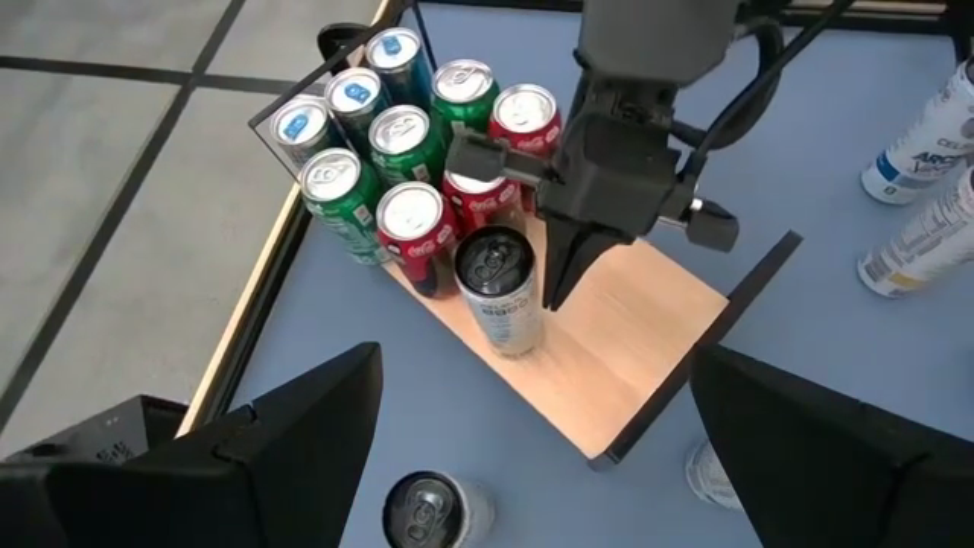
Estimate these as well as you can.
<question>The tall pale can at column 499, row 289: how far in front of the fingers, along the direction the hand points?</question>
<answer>Something like 21.5 centimetres.</answer>
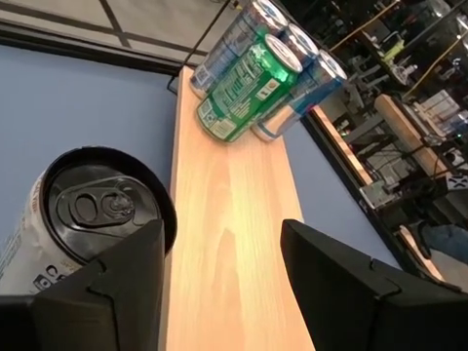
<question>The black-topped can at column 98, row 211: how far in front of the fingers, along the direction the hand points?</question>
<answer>Something like 0.7 centimetres.</answer>
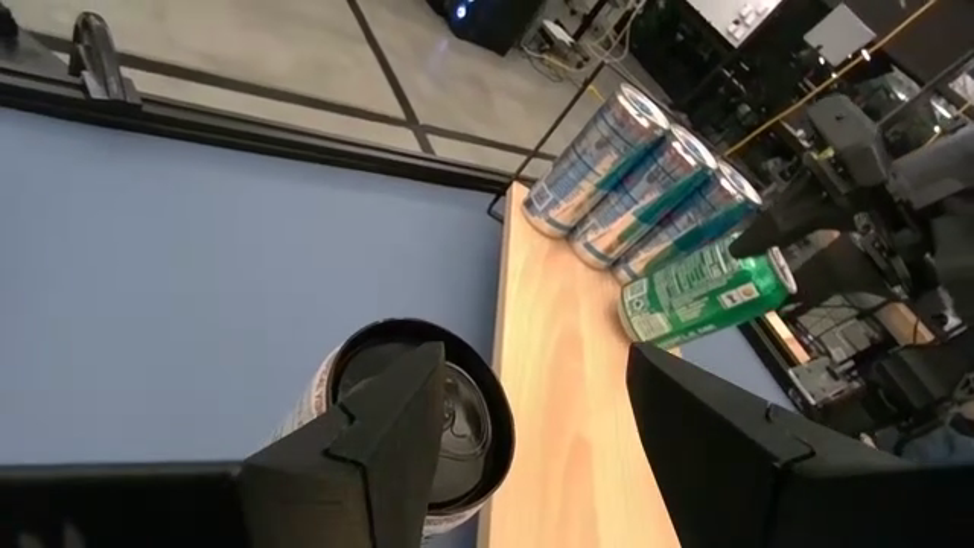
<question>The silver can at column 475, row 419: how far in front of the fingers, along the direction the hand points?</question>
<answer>Something like 1.6 centimetres.</answer>
